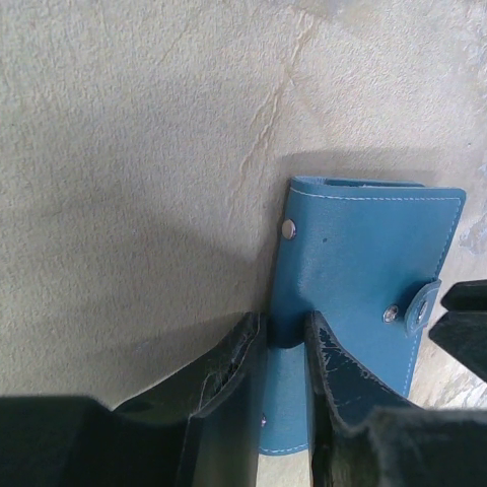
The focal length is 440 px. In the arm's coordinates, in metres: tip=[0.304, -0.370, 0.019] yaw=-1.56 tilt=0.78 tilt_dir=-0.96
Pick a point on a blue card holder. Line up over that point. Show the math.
Blue card holder: at (368, 228)
Going straight down, the gripper lands at: (285, 321)
Gap right in the picture ≈ 0.029 m
Gap up in the picture ≈ 0.029 m
Picture right, in the arm's axes = (cos(yaw), sin(yaw)) = (cos(-1.56), sin(-1.56)) = (0.011, -1.000)
Picture up, in the arm's axes = (-sin(yaw), cos(yaw)) = (1.000, 0.011)
Move = gap right · picture right + gap up · picture up = 0.029 · (0.011, -1.000) + 0.029 · (1.000, 0.011) = (0.029, -0.029) m
Goal = tip + move = (0.304, -0.370) + (0.029, -0.029) = (0.333, -0.399) m
Length of the move = √(0.029² + (-0.029)²) = 0.041 m
Lined up to begin with (within 0.02 m)? 0.041 ≥ 0.02, so no
